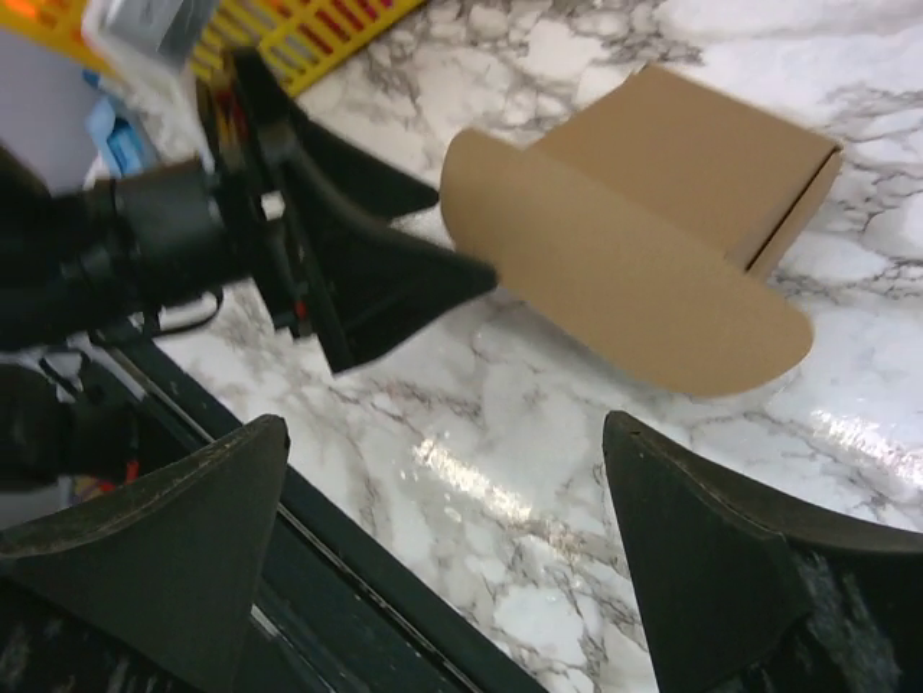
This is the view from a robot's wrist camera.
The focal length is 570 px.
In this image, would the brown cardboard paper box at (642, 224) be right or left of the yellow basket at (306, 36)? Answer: right
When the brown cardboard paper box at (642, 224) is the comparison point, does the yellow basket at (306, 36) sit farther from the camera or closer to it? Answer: farther
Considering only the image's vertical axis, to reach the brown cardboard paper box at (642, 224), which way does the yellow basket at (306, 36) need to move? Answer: down
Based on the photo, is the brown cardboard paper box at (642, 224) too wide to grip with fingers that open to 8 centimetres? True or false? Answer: true
